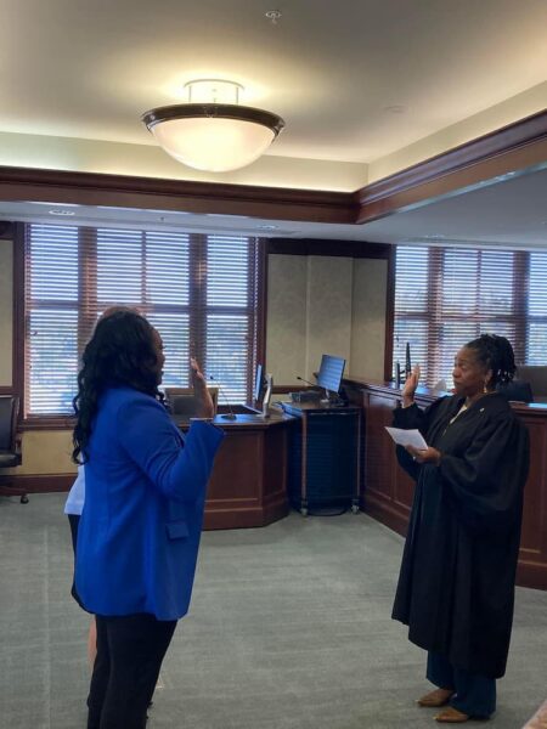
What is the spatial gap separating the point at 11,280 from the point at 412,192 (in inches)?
145

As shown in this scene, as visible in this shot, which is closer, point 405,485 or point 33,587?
point 33,587

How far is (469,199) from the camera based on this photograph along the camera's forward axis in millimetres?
5004

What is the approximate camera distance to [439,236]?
733 cm

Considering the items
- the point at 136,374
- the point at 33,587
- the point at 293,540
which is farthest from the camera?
the point at 293,540

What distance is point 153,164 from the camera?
5648 millimetres

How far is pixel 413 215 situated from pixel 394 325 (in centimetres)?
222

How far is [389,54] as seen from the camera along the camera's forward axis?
11.9 ft

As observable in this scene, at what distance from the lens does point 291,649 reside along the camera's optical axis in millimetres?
3584

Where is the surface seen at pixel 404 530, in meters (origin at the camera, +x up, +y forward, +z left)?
(-1.27, 5.65, -1.00)

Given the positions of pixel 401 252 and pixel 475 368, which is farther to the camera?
pixel 401 252

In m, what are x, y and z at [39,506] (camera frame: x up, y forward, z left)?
(-1.20, 6.29, 1.99)

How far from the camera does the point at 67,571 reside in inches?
183

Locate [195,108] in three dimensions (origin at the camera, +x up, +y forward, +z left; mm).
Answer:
(1329, 3840, 407)

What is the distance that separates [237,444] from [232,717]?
2.89 m

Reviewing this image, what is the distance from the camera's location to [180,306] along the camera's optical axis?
7.22m

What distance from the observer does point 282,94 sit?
4.30 m

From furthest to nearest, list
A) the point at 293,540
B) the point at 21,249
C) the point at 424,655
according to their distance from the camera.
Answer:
the point at 21,249 → the point at 293,540 → the point at 424,655

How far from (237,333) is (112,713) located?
5551 mm

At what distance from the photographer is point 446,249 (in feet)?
26.8

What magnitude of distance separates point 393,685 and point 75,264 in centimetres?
494

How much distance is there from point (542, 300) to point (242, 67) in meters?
5.83

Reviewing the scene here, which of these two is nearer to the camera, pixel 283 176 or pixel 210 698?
pixel 210 698
